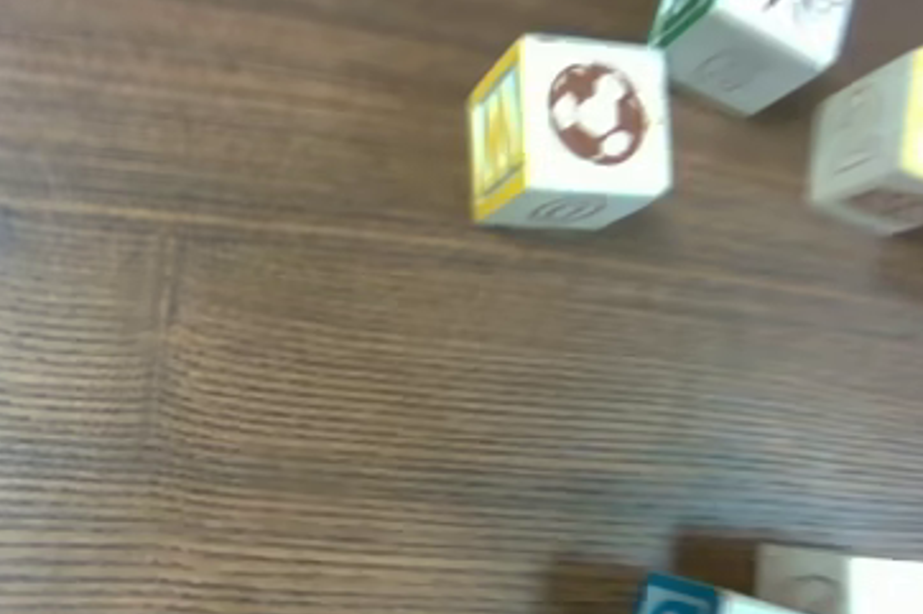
> Does a 0.03 meters opening suffice to grasp the cube seen at (x=569, y=100) across its width? Return JSON.
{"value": false}
> I'd like the distance from the camera to the cube seen at (x=569, y=100). (in metres) Return JSON.
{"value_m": 0.157}
